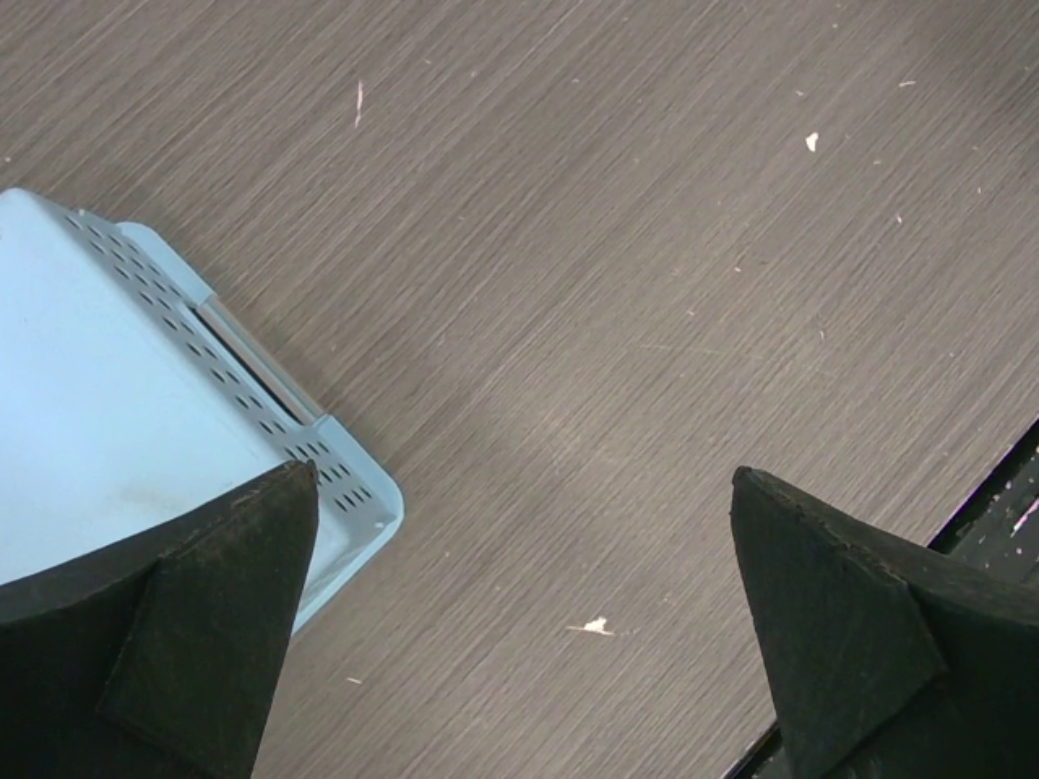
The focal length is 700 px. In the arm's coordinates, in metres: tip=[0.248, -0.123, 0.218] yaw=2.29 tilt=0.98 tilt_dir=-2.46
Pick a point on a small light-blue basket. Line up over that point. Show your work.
Small light-blue basket: at (39, 406)
Spot straight below the gripper: (507, 474)
Offset right in the picture: about -0.177 m
Offset up in the picture: about 0.026 m
Picture right, in the arm's axes = (cos(yaw), sin(yaw)) = (cos(2.29), sin(2.29)) = (-0.659, 0.752)
Picture up, in the arm's axes = (-sin(yaw), cos(yaw)) = (-0.752, -0.659)
Move = offset right * picture right + offset up * picture up = -0.177 * (-0.659, 0.752) + 0.026 * (-0.752, -0.659) = (0.097, -0.150) m
Goal = tip + move = (0.248, -0.123) + (0.097, -0.150) = (0.345, -0.273) m
Length of the move = sqrt(0.097^2 + (-0.150)^2) = 0.179 m
Lined up to begin with (within 0.02 m)? 0.179 >= 0.02, so no
